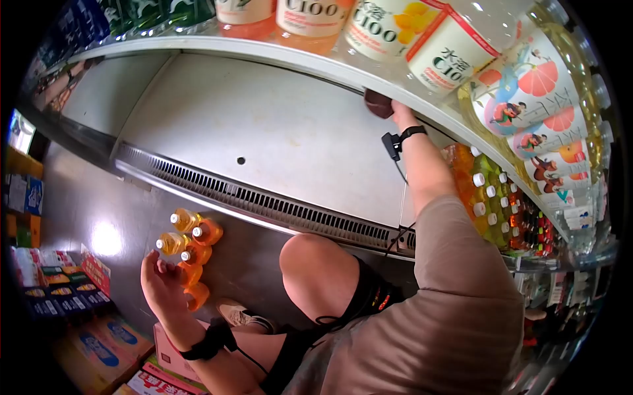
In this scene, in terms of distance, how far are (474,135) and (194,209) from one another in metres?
0.96

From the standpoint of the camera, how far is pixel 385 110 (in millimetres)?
510

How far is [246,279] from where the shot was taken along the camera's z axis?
75.8cm

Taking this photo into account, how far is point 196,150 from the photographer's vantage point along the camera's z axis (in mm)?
500

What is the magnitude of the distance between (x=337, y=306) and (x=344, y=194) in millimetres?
278

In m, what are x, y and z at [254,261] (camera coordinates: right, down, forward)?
(-0.249, 0.302, 0.776)

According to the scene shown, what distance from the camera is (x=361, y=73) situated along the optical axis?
6.35 inches

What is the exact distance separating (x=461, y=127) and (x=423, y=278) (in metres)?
0.19

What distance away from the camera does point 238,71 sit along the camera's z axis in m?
0.54

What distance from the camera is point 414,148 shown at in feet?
1.29

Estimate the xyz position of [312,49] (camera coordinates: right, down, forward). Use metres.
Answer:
(-0.002, -0.135, 0.163)

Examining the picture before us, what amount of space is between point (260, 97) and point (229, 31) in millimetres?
411

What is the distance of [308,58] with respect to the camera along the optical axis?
0.514 ft

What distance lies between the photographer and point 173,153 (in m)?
0.50

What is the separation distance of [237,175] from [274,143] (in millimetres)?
126

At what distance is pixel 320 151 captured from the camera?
530 mm

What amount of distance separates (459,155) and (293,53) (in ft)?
1.66

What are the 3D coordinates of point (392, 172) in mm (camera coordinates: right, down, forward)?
(231, -48, 570)
